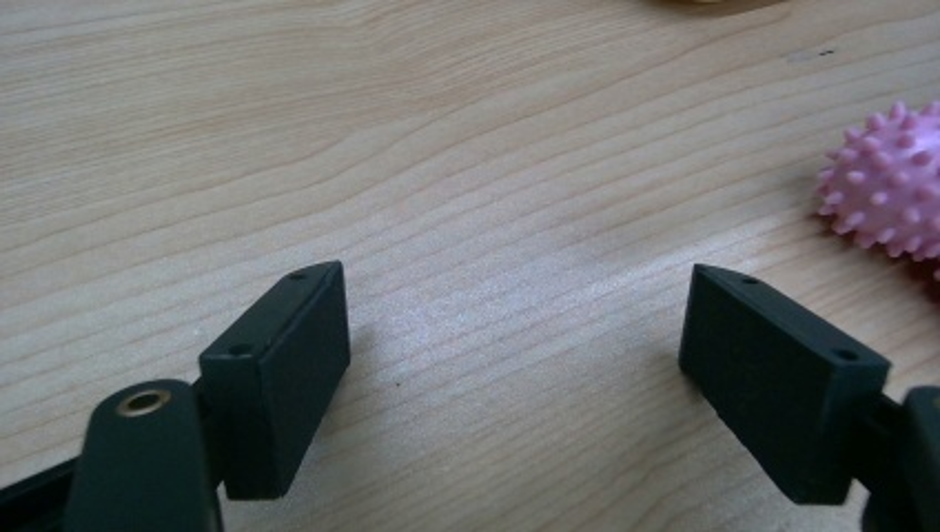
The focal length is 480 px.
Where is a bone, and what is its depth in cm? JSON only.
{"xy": [885, 185], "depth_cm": 10.2}
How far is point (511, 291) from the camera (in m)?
0.115
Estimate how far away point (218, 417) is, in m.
0.062
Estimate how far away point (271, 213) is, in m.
0.125
